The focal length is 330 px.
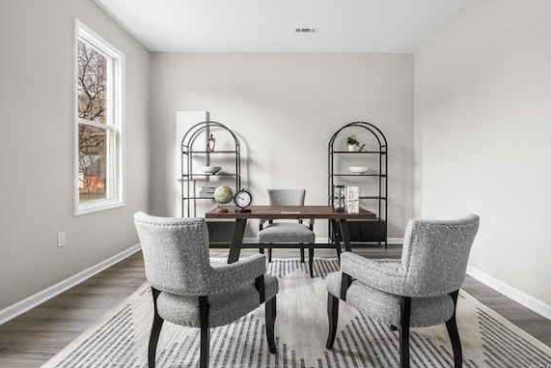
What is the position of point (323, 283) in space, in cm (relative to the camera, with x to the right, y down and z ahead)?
(44, 91, 305)

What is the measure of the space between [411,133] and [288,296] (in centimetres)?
318

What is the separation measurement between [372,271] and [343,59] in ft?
12.7

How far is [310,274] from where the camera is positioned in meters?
3.26

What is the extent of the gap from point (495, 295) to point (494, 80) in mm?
1881

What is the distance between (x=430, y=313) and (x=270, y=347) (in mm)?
886

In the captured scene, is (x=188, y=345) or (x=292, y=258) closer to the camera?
(x=188, y=345)

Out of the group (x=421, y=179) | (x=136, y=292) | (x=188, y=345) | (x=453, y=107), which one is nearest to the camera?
(x=188, y=345)

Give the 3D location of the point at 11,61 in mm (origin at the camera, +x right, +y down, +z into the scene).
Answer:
(-1866, -867, 2343)

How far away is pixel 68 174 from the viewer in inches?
118

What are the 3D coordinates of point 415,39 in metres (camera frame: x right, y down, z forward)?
(1.81, -1.88, 4.20)

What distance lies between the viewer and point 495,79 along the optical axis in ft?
9.53

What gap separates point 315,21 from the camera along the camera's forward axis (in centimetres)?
371

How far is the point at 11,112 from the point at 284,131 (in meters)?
3.13

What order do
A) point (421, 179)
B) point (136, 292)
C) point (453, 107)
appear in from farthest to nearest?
point (421, 179) > point (453, 107) > point (136, 292)

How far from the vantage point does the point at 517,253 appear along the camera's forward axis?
2.68 m

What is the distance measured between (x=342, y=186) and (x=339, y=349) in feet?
4.72

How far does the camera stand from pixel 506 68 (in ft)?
9.07

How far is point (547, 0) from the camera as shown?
232 centimetres

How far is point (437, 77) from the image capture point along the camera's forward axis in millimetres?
4011

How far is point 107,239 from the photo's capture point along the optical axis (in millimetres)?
3674

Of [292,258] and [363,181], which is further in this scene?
[363,181]

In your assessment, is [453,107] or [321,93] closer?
[453,107]
